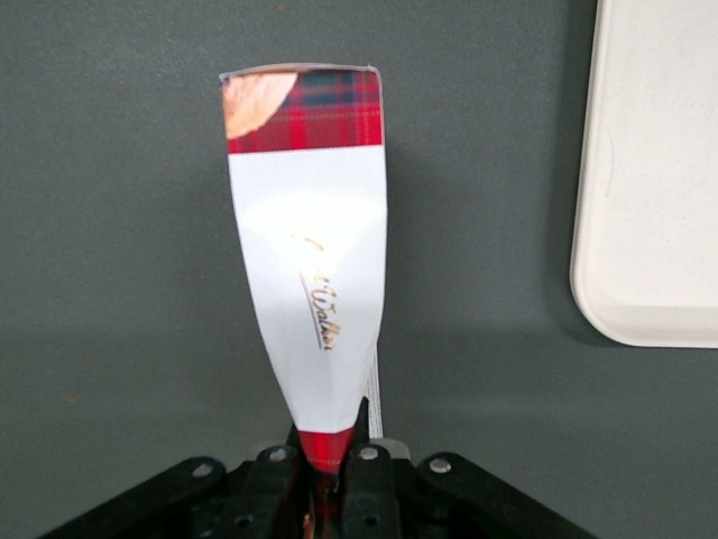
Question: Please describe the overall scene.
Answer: A black gripper at the bottom of the view holds a white carton with red tartan ends and gold script lettering. Beneath it is a plain dark grey-green surface. A pale, off-white tray with a rounded corner is partly visible at the upper right.

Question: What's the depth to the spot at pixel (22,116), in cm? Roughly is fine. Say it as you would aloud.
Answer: Nineteen centimetres.

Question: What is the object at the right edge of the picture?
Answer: It is an off-white tray with a rounded corner, only partly in view.

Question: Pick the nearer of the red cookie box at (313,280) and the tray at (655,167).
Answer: The red cookie box.

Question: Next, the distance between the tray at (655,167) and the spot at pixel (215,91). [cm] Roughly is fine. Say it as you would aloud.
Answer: Twenty centimetres.

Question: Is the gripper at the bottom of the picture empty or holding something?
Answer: Holding something.

